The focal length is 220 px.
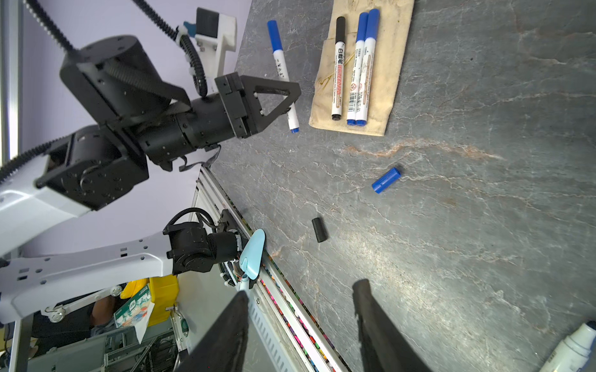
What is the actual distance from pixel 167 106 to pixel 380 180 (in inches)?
10.07

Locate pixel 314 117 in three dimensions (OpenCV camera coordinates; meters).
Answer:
(0.028, -0.104, 0.343)

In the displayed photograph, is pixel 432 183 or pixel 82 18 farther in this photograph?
pixel 82 18

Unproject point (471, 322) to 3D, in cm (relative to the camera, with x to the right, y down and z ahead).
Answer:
(16.3, 12.1, 20.2)

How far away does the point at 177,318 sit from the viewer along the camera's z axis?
77.6 centimetres

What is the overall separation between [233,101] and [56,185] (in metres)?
0.188

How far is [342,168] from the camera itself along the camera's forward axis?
1.029ft

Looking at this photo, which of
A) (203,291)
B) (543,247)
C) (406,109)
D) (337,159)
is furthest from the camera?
(203,291)

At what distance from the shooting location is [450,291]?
21.5 cm

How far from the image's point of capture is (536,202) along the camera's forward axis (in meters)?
0.174

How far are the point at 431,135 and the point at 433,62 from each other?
0.252 ft

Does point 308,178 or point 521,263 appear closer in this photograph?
point 521,263

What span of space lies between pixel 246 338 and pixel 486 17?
1.028 ft

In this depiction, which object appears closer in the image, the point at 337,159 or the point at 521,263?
the point at 521,263

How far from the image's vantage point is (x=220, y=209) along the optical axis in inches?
23.40

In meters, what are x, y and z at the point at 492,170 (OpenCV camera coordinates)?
(0.179, -0.014, 0.194)

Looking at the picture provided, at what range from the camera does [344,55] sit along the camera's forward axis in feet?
1.002

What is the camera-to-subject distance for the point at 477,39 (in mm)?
204

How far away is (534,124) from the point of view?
175 mm

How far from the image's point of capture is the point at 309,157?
0.364m

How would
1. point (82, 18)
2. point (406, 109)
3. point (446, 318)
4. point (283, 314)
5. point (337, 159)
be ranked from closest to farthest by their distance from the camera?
point (446, 318), point (406, 109), point (337, 159), point (283, 314), point (82, 18)

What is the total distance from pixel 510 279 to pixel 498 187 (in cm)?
7.5

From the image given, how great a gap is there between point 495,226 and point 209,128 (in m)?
0.306
